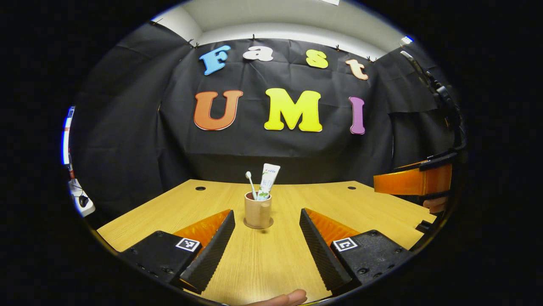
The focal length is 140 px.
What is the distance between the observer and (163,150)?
2.015ft

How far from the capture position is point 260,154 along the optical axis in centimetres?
71.6

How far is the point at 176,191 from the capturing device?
0.47 metres

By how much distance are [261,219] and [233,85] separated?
0.79m

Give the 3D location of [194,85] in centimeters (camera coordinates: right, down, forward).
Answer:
(-47.5, -50.6, 65.0)

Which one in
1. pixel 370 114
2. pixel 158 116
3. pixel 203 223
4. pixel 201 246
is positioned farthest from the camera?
pixel 370 114

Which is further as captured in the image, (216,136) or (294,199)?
(216,136)

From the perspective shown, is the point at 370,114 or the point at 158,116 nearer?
the point at 158,116

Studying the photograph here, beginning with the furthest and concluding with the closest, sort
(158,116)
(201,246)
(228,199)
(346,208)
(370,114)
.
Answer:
(370,114) > (158,116) > (228,199) > (346,208) > (201,246)

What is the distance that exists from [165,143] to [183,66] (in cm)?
61.7

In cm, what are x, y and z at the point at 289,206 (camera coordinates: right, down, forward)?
(7.2, 20.5, 45.1)

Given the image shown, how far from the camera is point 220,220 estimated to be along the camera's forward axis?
115 mm

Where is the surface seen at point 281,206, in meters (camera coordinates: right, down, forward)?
(0.041, 0.203, 0.449)

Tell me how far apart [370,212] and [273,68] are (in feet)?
3.29

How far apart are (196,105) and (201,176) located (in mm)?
466

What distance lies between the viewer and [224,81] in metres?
0.69

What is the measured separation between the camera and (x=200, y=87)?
66.4 centimetres

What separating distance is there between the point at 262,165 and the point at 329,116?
522mm

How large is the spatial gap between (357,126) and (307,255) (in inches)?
33.95

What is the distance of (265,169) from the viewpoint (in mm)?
389

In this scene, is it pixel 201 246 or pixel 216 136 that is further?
pixel 216 136

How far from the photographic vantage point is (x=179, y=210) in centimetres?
33.3

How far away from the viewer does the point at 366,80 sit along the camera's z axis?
2.327 feet
